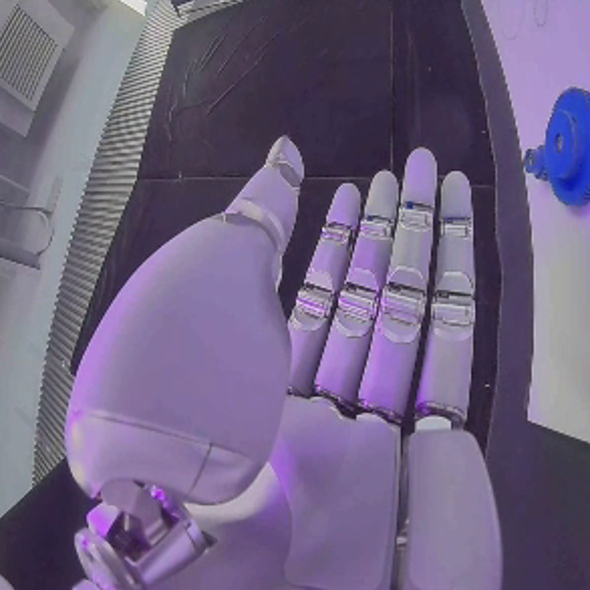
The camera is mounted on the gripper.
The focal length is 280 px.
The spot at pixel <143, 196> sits 91.7 centimeters from the camera.
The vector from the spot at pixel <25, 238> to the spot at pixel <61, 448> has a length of 107.6 centimeters.
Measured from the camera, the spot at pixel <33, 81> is 104.7 centimeters away.
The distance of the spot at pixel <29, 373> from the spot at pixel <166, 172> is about 119.2 centimeters.
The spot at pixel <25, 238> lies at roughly 112.9 centimeters from the camera.
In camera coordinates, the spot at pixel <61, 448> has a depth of 88.0 centimeters.
